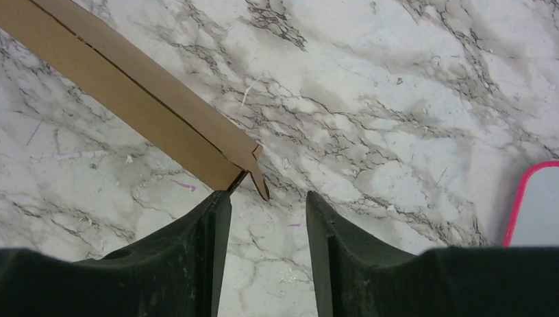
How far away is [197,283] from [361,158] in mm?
255

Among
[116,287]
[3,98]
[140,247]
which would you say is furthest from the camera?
[3,98]

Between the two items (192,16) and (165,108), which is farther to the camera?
(192,16)

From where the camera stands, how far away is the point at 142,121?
170mm

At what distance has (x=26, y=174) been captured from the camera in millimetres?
297

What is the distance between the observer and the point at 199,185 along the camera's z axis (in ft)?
1.00

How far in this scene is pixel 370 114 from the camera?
310 millimetres

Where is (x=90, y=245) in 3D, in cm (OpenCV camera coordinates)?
(-19.7, 9.0, 30.5)

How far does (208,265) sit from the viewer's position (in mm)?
98

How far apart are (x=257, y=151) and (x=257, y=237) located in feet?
0.30

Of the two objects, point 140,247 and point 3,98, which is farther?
point 3,98

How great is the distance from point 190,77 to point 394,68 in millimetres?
209

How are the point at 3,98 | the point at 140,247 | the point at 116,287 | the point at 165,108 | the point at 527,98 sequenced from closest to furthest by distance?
the point at 116,287, the point at 140,247, the point at 165,108, the point at 3,98, the point at 527,98

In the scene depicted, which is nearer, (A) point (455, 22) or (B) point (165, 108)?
(B) point (165, 108)

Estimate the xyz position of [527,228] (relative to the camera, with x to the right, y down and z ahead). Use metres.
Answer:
(0.247, 0.070, 0.295)

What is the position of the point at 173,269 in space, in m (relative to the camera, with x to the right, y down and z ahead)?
(-0.024, 0.026, 0.068)

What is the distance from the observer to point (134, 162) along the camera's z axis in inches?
11.87

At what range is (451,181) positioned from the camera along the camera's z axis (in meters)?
0.32

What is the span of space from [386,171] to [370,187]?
24 millimetres

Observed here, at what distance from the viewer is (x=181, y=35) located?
0.29 meters

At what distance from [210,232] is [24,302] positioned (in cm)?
7.0

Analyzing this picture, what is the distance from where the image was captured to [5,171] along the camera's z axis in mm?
296

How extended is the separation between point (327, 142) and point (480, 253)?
0.28m
